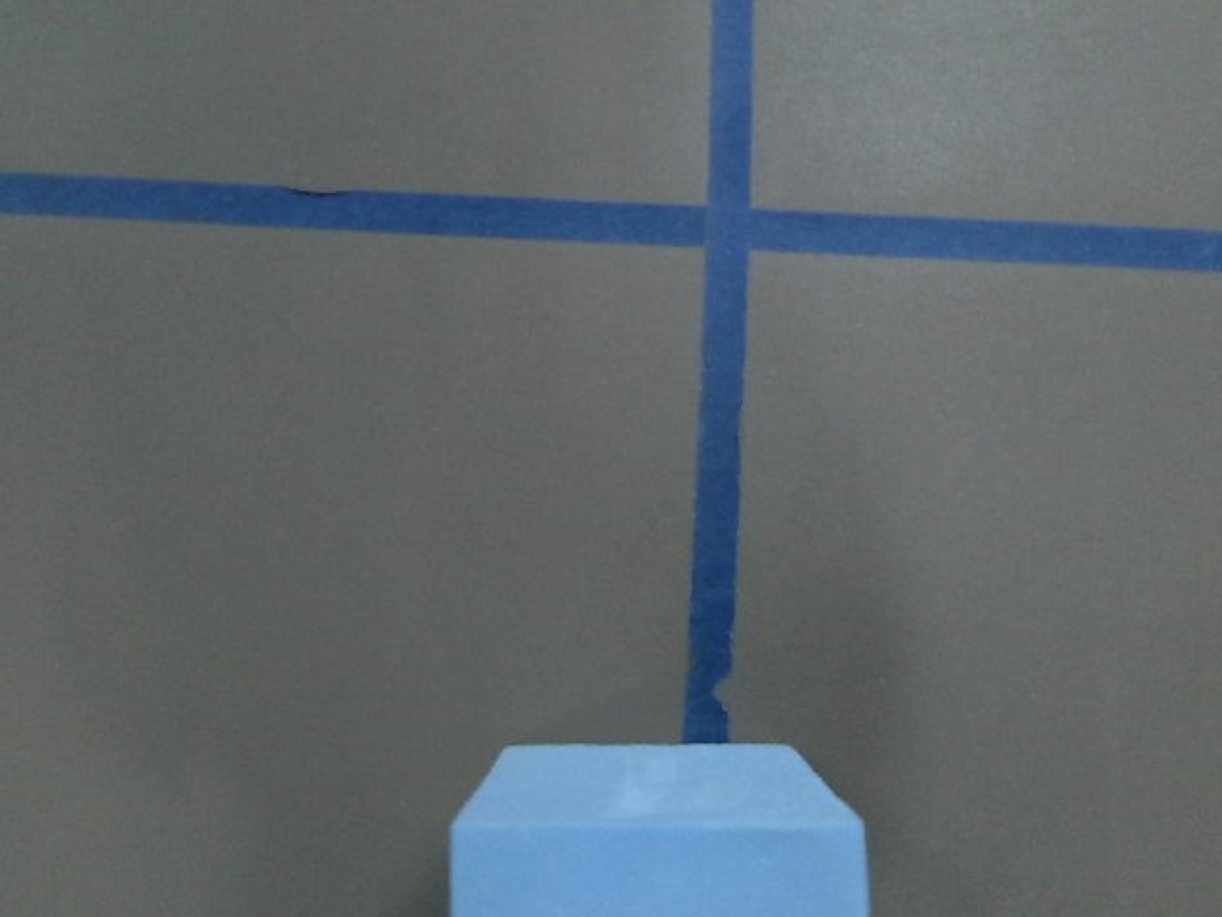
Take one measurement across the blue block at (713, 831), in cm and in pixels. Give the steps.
Real size ≈ 5.8 cm
Edge pixels: (453, 831), (862, 831)
Size in the image = 862 - 453 = 409 px
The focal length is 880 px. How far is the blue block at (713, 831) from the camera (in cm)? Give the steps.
Depth = focal length × real size / size in the image = 880 × 5.8 / 409 = 12.5 cm
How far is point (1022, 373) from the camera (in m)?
0.199
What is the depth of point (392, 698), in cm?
19.1
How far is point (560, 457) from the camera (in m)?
0.197
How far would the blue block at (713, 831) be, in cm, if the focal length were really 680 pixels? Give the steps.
Depth = focal length × real size / size in the image = 680 × 5.8 / 409 = 9.6 cm
